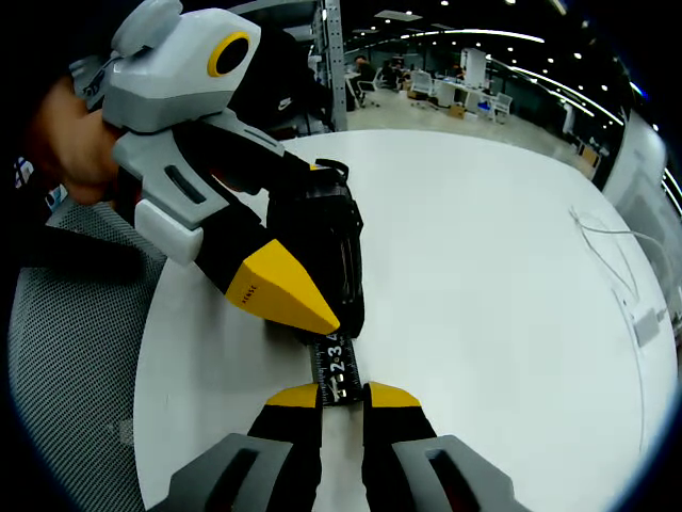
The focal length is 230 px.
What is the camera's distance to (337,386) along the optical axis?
10.6 cm

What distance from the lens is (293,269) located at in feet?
0.314

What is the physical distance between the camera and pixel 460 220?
194 mm

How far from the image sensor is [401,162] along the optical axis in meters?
0.261

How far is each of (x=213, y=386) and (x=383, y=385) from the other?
0.369ft

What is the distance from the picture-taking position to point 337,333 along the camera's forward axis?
0.402ft

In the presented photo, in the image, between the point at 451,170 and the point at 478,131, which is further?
the point at 478,131

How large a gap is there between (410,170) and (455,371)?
0.227 meters

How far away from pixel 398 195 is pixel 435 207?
1.58 inches

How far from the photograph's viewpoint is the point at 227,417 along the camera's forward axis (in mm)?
108

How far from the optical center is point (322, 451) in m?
0.098

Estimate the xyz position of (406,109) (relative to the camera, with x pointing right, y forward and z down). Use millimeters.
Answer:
(957, 2756, -2503)

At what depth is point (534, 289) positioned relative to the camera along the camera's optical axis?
0.476 feet

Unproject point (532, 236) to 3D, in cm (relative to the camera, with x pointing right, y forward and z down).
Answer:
(20.2, 18.0, -3.7)

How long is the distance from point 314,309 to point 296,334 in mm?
47

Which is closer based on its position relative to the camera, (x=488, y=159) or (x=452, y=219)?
(x=452, y=219)

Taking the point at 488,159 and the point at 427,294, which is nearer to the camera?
the point at 427,294
